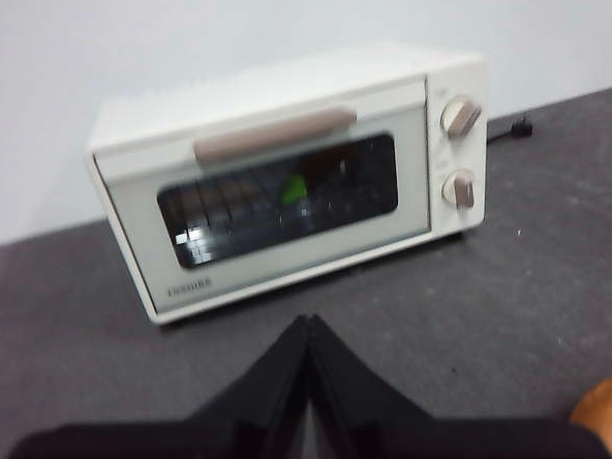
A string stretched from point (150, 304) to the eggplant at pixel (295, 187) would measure 174mm.
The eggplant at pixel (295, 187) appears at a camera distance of 457mm.
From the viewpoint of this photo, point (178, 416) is 378mm away.
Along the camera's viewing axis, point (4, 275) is 645mm out.
